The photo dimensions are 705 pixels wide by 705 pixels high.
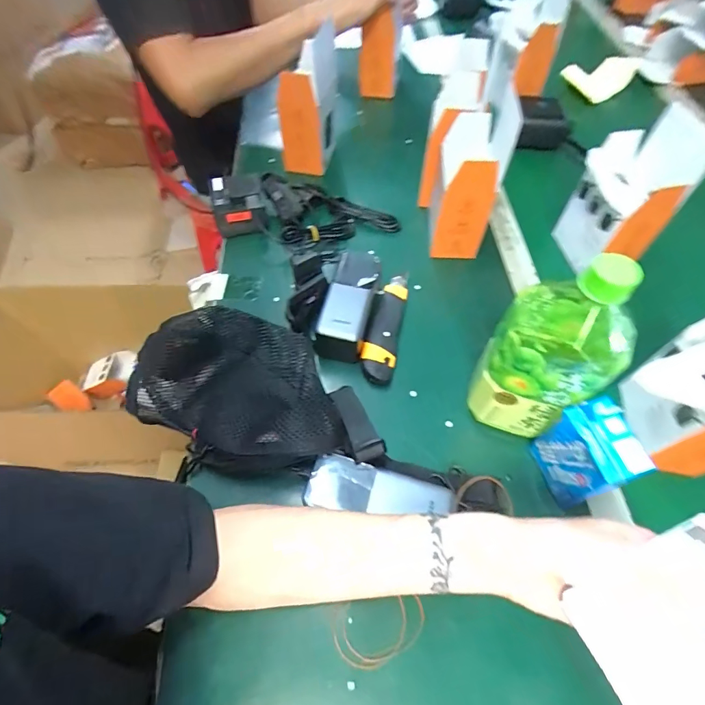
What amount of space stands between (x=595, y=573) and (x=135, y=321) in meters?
1.055

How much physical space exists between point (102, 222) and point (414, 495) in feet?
5.515

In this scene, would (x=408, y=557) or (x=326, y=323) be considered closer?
(x=408, y=557)

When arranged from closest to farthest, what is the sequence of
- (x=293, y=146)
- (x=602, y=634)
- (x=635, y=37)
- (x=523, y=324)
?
(x=602, y=634)
(x=523, y=324)
(x=293, y=146)
(x=635, y=37)

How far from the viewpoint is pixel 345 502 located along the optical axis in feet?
1.160

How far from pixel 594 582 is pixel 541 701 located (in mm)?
138

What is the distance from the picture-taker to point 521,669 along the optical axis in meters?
0.330

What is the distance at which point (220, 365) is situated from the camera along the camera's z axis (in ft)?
1.439

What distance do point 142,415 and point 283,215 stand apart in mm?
338

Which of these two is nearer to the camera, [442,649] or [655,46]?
[442,649]

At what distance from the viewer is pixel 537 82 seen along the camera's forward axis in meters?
0.695

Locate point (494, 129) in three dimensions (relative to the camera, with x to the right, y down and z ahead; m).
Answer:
(0.169, -0.266, 0.482)

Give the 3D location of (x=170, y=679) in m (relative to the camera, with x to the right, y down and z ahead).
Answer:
(-0.142, 0.256, 0.316)

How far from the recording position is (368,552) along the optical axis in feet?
0.984

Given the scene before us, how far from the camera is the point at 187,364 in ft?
1.450

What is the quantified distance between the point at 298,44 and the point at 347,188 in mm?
197

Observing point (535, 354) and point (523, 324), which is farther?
point (523, 324)

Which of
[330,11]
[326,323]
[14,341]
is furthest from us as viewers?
[14,341]

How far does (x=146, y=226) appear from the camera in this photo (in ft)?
4.869

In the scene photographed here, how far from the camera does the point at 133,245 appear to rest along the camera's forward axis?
59.12 inches

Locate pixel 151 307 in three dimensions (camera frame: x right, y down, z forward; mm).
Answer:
(-487, -109, 981)

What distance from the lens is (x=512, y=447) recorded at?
17.04 inches

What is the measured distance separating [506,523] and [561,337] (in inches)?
7.73
